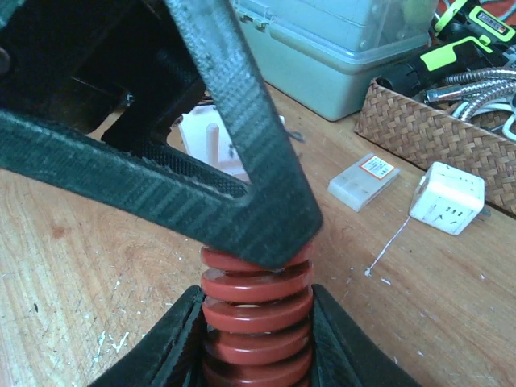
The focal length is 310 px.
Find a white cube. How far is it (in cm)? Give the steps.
Pixel: (448, 199)
Edge pixels: (436, 227), (461, 171)
Size in pixels = √((461 - 436)² + (227 - 171)²) = 61 px
True size ≈ 7.0 cm
Depth = focal length · true size / size in pixels = 310 · 7.0 / 61 = 35.6 cm
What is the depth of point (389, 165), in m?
0.416
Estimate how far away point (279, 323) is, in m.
0.073
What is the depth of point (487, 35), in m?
0.431
